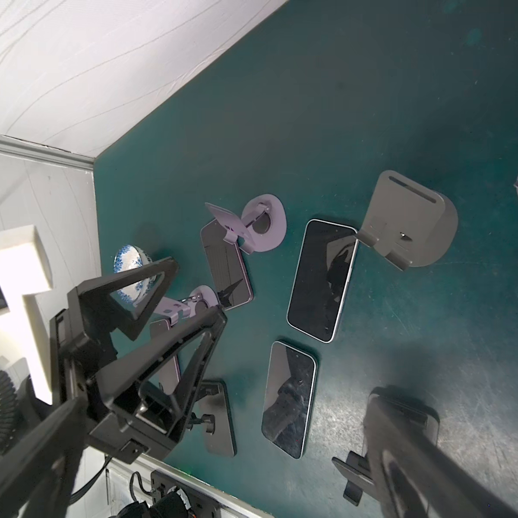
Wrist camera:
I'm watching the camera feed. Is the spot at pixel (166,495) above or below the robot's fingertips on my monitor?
Below

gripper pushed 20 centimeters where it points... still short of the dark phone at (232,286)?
Yes

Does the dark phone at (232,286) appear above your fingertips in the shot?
Yes

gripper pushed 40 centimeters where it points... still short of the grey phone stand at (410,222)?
No

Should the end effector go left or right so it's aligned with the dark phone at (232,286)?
right

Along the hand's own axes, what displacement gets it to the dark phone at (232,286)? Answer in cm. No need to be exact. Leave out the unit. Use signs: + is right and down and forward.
+2, +19, +36

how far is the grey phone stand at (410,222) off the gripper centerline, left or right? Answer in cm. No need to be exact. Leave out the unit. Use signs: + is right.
+17

